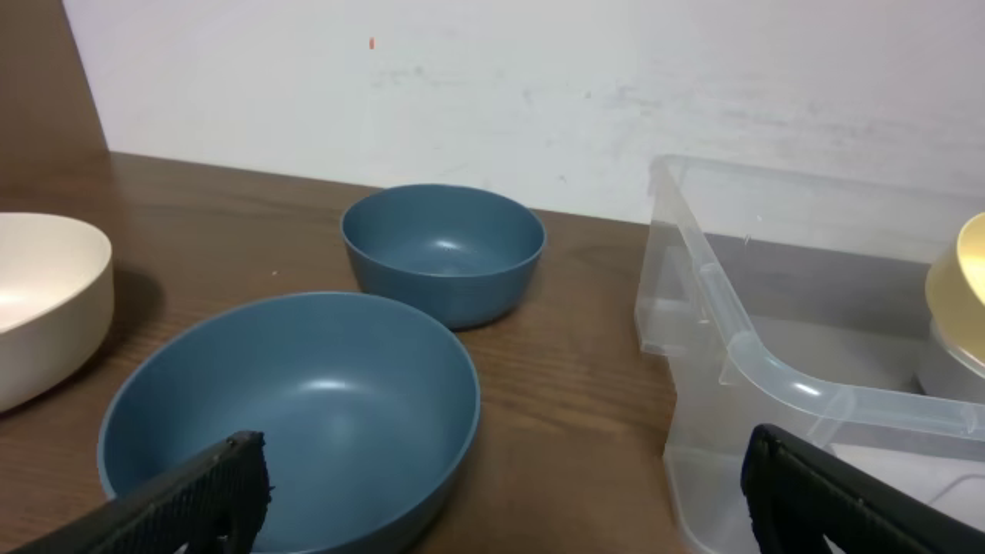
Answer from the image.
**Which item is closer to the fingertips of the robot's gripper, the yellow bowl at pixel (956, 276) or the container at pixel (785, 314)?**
the yellow bowl

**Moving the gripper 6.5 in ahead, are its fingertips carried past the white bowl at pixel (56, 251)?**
no

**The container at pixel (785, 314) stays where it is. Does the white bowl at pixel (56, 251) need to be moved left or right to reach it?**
right

